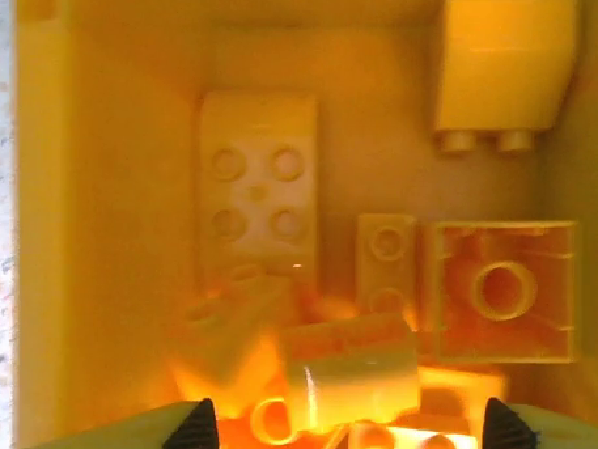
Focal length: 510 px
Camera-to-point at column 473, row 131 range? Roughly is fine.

14 cm.

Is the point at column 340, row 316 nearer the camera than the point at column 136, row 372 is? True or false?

False.

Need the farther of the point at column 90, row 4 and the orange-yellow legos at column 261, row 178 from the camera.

The orange-yellow legos at column 261, row 178.

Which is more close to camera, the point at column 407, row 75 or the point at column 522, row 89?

The point at column 522, row 89.

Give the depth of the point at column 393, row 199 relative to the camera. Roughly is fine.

15 cm.

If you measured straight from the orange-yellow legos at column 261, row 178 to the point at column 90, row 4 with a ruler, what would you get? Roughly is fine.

6 cm.

